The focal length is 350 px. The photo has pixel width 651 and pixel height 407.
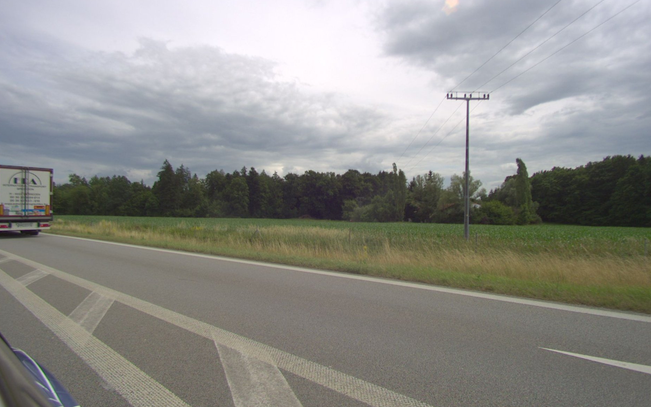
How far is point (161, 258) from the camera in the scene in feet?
36.3

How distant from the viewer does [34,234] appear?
2143 cm

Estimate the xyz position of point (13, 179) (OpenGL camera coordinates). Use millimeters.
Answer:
(-16288, 1210, -18010)

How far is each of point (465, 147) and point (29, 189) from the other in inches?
1137

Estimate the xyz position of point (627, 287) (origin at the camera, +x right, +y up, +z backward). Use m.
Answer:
(6.35, -1.71, -7.41)

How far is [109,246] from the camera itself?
15.1 m

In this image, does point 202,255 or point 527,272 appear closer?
point 527,272

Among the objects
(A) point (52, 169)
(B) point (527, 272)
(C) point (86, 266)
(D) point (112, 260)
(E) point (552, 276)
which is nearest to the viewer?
(E) point (552, 276)

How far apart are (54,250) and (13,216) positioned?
673 cm

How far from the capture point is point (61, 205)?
64.4 ft

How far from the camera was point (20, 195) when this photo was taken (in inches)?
718

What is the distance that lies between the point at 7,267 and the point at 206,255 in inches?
204

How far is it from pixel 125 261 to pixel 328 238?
10.7 metres

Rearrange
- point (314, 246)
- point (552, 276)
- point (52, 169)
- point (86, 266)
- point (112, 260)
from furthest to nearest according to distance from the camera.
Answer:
point (52, 169) > point (314, 246) > point (112, 260) > point (86, 266) > point (552, 276)

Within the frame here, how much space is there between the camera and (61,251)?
13.3 meters

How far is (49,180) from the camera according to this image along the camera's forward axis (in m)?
19.2

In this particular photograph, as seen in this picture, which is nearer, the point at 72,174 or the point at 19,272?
the point at 19,272

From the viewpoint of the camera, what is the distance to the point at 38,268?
908cm

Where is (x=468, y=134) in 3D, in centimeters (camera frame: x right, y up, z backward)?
(1143, 537, -2810)

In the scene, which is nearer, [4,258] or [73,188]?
[4,258]

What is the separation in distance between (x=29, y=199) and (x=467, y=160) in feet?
95.1

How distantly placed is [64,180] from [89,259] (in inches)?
465

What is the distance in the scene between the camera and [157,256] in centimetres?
1169
